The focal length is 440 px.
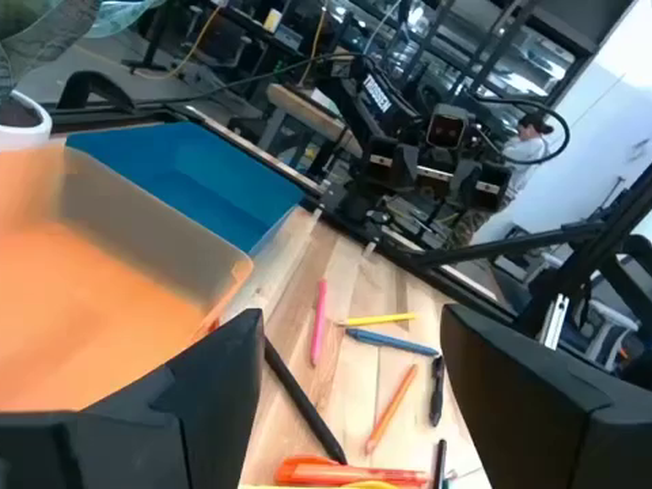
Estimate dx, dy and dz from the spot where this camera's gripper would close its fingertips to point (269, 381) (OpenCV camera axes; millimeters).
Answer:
(-50, 86, 230)

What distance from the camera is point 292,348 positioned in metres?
0.391

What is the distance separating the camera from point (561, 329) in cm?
78.2

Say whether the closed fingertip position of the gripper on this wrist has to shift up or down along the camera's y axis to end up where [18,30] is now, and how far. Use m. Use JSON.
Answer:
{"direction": "up", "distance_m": 0.164}

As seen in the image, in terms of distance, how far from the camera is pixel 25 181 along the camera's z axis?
12.41 inches

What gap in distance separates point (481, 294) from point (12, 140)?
725 mm

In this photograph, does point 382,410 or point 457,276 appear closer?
point 382,410

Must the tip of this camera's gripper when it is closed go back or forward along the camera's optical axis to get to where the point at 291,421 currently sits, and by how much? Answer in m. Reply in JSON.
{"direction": "forward", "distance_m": 0.208}

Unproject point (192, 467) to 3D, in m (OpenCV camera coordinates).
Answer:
(-0.019, 0.032, 0.061)

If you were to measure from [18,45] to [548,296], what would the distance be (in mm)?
790

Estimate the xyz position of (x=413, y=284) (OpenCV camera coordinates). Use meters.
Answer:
(0.135, 0.062, 0.689)

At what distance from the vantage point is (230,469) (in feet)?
0.257

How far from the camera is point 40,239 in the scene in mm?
320

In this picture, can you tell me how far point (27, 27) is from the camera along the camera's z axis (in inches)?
11.25

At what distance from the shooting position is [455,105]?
599 millimetres

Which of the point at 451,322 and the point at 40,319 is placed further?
the point at 40,319

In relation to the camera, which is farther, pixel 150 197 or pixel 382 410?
pixel 382 410

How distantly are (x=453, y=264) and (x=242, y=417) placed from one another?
748 millimetres

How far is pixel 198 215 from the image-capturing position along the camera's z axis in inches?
19.54

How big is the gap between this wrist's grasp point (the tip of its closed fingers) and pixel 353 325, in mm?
380

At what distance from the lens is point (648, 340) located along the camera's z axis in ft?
2.658

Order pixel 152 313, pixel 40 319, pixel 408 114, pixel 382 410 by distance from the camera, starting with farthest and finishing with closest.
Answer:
pixel 408 114 > pixel 382 410 > pixel 152 313 > pixel 40 319

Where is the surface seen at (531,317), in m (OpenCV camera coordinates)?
(0.358, 0.127, 0.775)

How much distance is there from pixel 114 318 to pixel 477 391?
0.916 feet

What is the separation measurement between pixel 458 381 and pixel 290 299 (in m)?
0.368

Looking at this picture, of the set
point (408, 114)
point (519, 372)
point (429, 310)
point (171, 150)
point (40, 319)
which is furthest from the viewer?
point (408, 114)

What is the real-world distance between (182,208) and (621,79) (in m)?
3.010
